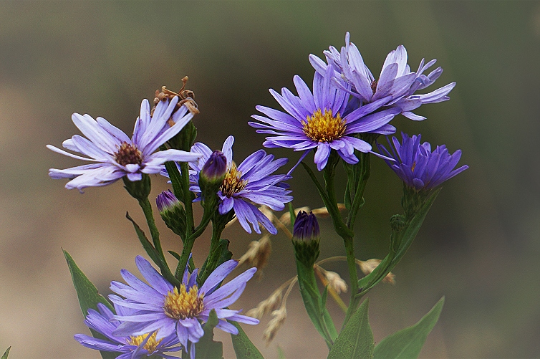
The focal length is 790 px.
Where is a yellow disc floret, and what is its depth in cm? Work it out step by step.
Position in the image: (324, 126)
Endpoints: (302, 125), (346, 127)
Size in pixels = √((346 − 302)² + (127 − 125)²) = 44 px
Actual size ≈ 1.0 cm
Depth = focal length × actual size ÷ size in pixels = 790 × 1.0 ÷ 44 = 18.0 cm
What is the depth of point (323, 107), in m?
0.188
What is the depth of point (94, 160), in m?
0.165
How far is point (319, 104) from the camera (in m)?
0.189
